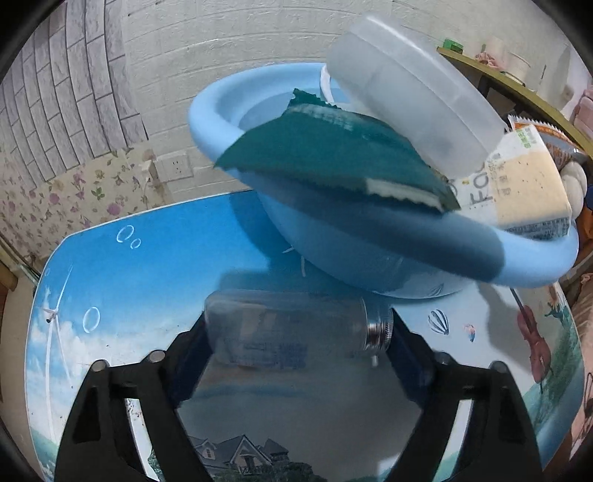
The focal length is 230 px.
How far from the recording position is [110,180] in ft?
1.785

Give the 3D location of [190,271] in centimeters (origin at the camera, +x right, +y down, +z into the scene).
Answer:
(-7.1, 1.6, 13.9)

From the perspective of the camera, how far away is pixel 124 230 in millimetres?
160

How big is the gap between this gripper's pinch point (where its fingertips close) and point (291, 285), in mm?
14

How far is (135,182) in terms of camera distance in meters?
0.594

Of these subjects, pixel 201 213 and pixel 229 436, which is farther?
pixel 201 213

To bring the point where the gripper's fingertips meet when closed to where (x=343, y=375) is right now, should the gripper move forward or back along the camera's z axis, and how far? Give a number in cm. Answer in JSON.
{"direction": "back", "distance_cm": 2.8}

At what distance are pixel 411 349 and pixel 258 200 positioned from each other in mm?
153

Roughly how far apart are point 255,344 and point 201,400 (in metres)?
0.052

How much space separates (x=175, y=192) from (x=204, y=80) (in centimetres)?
39.0

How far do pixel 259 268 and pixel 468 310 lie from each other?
14.9 centimetres

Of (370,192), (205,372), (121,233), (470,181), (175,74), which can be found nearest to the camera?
(370,192)

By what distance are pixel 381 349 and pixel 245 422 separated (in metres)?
0.075

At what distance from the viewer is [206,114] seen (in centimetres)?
7.0

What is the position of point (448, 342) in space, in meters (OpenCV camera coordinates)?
(0.094, 0.059, 0.110)

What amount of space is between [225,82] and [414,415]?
227mm

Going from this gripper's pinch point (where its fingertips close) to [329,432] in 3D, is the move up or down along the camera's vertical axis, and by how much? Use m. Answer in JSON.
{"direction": "down", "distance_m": 0.056}

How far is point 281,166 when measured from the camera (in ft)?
0.123

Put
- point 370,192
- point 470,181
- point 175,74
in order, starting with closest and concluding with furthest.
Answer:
1. point 370,192
2. point 470,181
3. point 175,74

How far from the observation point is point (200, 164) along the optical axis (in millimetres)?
624

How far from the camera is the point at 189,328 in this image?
4.55 inches

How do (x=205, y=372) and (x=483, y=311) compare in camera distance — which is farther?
(x=483, y=311)

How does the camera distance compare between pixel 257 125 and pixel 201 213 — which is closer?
pixel 257 125

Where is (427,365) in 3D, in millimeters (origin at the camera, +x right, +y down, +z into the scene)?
(46, 42, 64)

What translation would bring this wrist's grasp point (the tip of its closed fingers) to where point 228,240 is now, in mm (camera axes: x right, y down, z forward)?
(-48, -40, 25)

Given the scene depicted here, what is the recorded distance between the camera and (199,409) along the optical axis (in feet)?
0.287

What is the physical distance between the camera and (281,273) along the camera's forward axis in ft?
0.462
